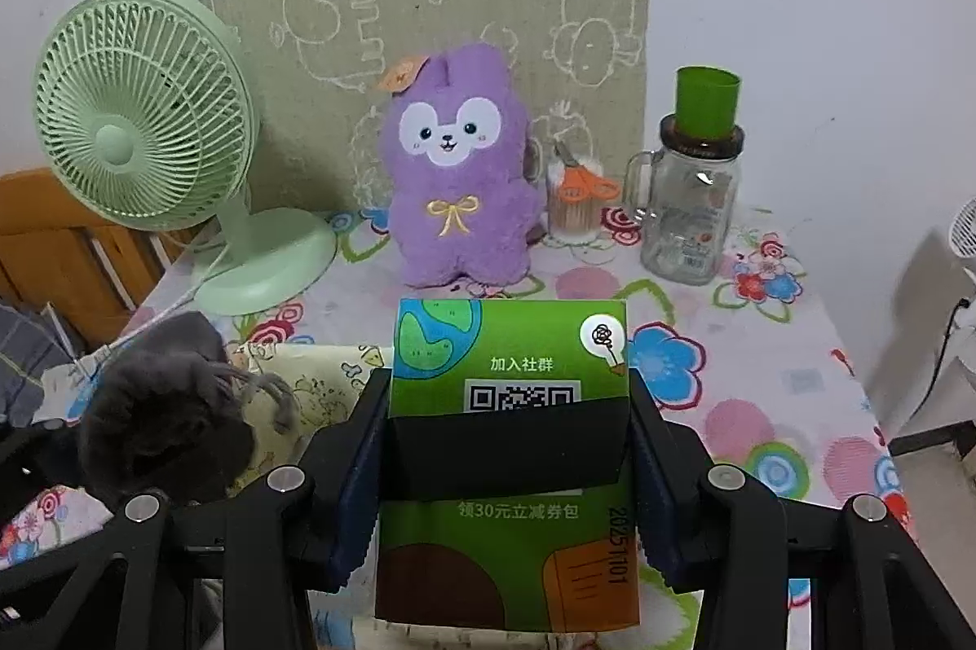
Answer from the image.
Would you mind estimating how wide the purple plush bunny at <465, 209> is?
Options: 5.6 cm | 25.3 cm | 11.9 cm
11.9 cm
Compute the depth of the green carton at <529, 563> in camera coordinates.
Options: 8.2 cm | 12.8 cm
8.2 cm
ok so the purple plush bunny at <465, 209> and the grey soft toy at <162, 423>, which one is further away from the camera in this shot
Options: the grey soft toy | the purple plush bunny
the purple plush bunny
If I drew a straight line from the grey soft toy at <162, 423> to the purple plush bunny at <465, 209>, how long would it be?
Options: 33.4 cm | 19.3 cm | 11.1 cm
33.4 cm
